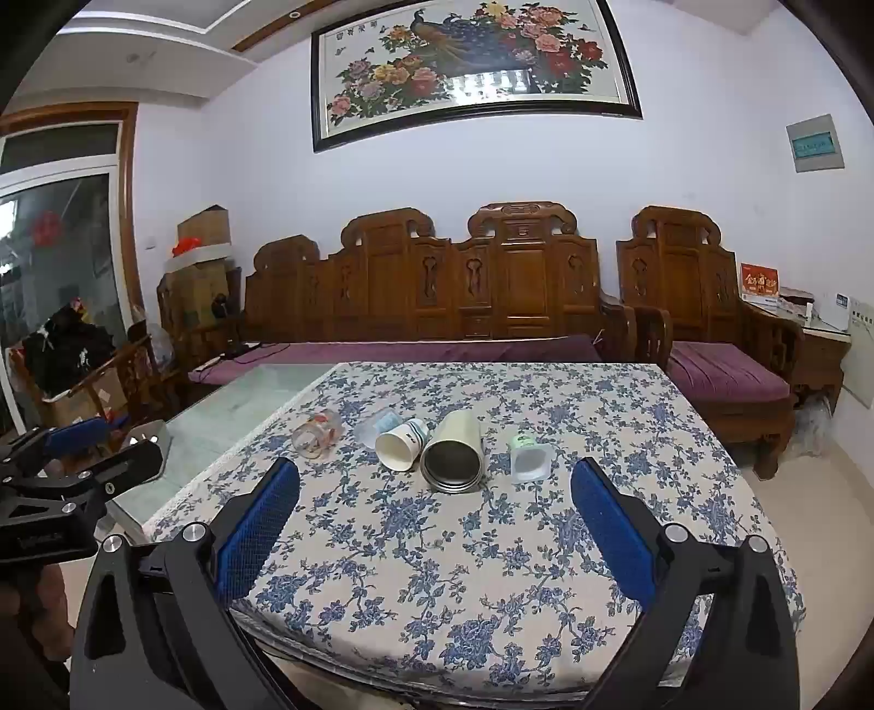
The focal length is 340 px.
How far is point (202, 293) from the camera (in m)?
1.720
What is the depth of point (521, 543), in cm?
36.8
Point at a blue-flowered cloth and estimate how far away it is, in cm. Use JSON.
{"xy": [490, 592], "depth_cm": 30.7}
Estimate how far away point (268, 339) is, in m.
1.967
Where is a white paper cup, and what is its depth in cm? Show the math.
Pixel: (399, 447)
Edges: (395, 427), (413, 463)
Apparent size = sqrt((413 - 395)^2 + (463 - 427)^2) = 40 px
Real size: about 6.5 cm
Distance from the camera = focal length * real size / apparent size = 340 * 6.5 / 40 = 55.2 cm
